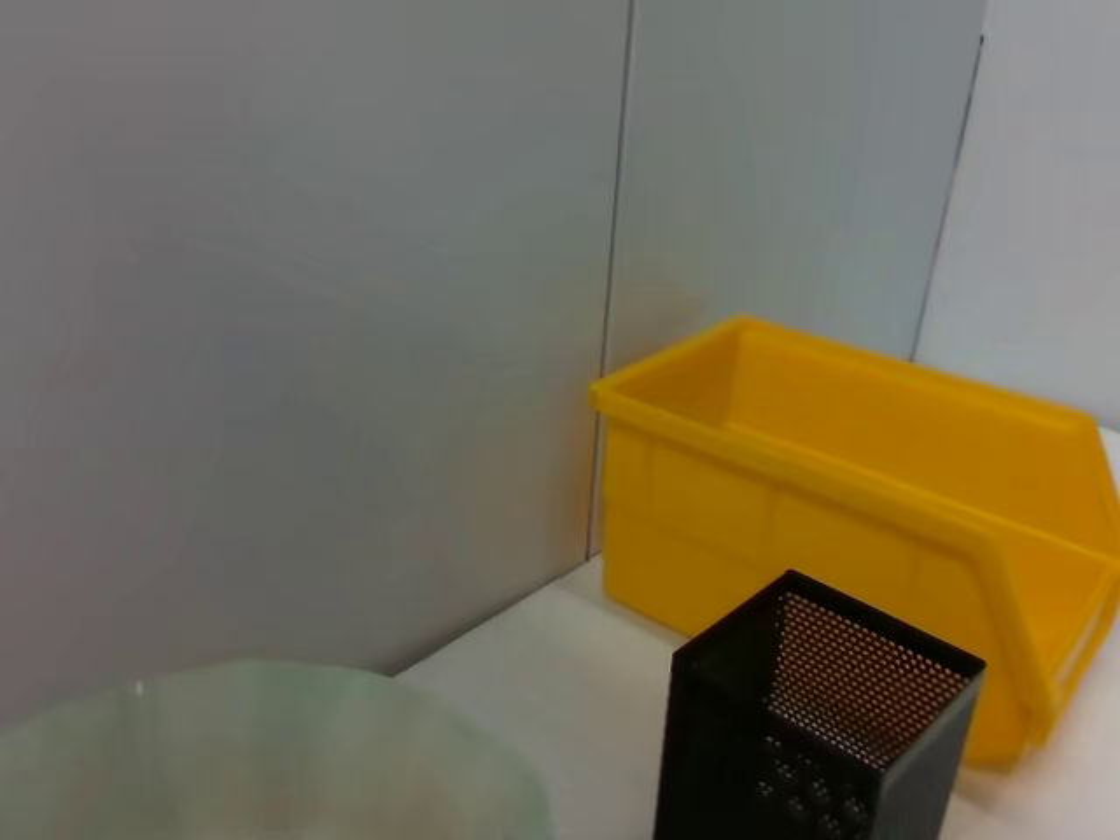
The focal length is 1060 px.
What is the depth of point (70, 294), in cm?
32.0
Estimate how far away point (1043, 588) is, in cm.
51.2
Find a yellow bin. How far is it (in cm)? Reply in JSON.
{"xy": [840, 455], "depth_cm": 57.2}
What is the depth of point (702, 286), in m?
0.59
